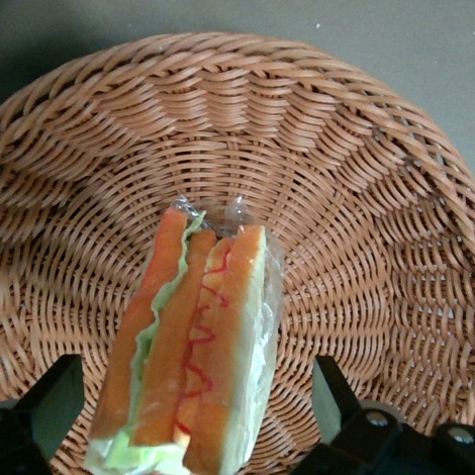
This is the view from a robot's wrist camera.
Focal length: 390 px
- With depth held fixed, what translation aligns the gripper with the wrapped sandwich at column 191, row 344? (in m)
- 0.001 m left; 0.020 m up
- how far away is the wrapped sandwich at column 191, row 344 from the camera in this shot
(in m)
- about 0.135 m
